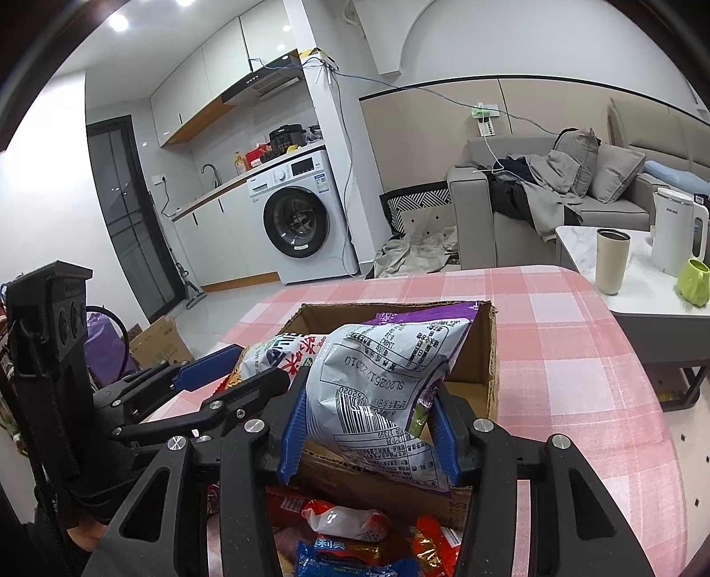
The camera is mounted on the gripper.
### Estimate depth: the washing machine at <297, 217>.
It's roughly 197 centimeters from the lens.

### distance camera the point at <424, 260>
It's about 189 centimeters away.

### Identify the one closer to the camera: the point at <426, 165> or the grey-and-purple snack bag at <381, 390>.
The grey-and-purple snack bag at <381, 390> is nearer the lens.

